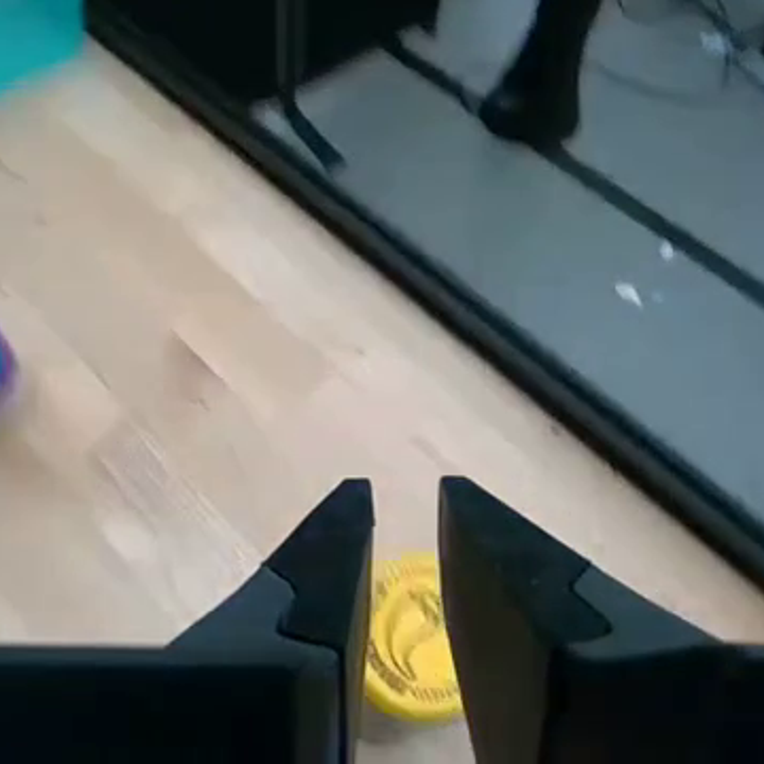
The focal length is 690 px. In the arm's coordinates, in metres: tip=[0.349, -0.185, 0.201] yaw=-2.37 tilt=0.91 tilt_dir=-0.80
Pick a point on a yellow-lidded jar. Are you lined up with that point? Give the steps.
Yellow-lidded jar: at (408, 635)
Where the gripper would land if lowered vertically: (361, 690)
Gap right in the picture ≈ 0.011 m
Gap up in the picture ≈ 0.001 m
Picture right, in the arm's axes = (cos(yaw), sin(yaw)) = (cos(-2.37), sin(-2.37)) = (-0.717, -0.697)
Picture up, in the arm's axes = (-sin(yaw), cos(yaw)) = (0.697, -0.717)
Move = gap right × picture right + gap up × picture up = 0.011 × (-0.717, -0.697) + 0.001 × (0.697, -0.717) = (-0.007, -0.008) m
New position = tip + move = (0.349, -0.185) + (-0.007, -0.008) = (0.342, -0.193) m
Distance to move = √((-0.007)² + (-0.008)²) = 0.011 m
Lined up (within 0.02 m)? 0.011 < 0.02, so yes
